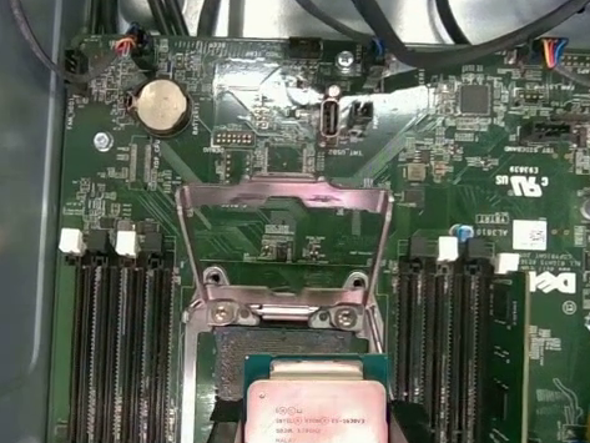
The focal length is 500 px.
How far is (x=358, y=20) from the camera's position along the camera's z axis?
212 millimetres

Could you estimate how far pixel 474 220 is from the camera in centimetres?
19.5

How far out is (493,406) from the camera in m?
0.177

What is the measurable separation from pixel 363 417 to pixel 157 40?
0.161 m

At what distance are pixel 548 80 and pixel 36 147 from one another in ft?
0.655

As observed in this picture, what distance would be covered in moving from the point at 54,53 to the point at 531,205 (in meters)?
0.196

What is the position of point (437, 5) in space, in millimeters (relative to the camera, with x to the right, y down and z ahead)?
(59, -90, 208)

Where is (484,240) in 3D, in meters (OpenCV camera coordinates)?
(0.074, 0.007, 0.194)

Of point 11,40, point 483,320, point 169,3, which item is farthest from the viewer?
point 169,3

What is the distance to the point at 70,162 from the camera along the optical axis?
196mm

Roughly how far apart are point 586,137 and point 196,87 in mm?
155

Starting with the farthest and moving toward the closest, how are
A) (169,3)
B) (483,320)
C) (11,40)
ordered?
(169,3)
(483,320)
(11,40)

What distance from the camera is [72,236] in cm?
17.6

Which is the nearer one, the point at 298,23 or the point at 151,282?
the point at 151,282

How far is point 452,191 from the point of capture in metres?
0.195

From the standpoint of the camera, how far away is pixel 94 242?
0.177m

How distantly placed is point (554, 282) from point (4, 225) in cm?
20.2

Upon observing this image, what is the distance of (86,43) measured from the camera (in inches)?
7.83

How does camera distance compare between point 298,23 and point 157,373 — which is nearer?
point 157,373

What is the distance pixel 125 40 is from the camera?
178 millimetres

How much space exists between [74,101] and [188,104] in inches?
1.86

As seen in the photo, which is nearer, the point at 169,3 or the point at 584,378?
the point at 584,378

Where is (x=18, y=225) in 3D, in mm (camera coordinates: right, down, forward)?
(-97, 1, 170)
